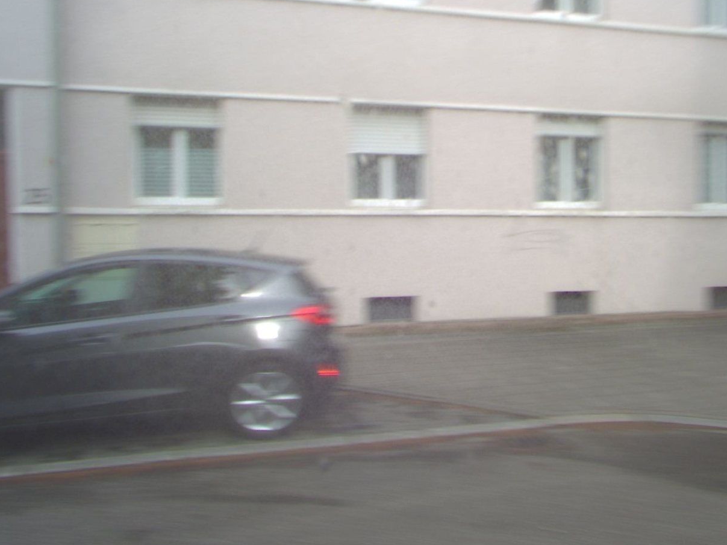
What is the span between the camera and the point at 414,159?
954cm

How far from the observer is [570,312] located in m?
9.62

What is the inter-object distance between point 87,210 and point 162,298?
14.1ft

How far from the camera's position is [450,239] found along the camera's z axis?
9.10 m

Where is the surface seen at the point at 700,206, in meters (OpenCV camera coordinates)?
(5.91, -1.10, 9.88)

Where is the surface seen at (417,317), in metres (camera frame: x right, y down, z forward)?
(0.85, 0.66, 9.09)

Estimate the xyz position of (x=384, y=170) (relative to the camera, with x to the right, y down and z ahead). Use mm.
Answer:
(343, -1526, 9085)

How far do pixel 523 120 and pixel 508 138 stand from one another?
1.26 ft

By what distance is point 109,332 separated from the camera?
179 inches

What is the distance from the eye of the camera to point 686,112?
31.5 feet

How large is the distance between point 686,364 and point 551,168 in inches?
171

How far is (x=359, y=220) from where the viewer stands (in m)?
8.89

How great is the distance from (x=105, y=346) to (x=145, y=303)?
1.30ft

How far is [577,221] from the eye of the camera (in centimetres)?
942

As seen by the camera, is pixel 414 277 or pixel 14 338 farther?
pixel 414 277

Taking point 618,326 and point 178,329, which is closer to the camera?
point 178,329

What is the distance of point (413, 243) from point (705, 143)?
5696 mm

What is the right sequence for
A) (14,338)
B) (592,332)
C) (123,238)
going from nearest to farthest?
(14,338)
(123,238)
(592,332)

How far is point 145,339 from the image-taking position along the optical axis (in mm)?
4575

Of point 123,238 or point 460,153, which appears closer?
point 123,238

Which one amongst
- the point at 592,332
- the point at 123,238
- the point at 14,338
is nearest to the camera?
the point at 14,338

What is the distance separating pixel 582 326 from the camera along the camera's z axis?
30.9 feet

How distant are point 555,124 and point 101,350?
761 cm
